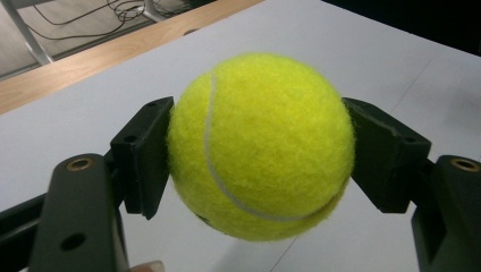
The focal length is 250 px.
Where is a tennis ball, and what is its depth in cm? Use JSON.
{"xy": [261, 136], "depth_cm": 6.1}
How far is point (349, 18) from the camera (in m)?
0.453
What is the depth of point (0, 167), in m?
0.216
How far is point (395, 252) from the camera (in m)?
0.187
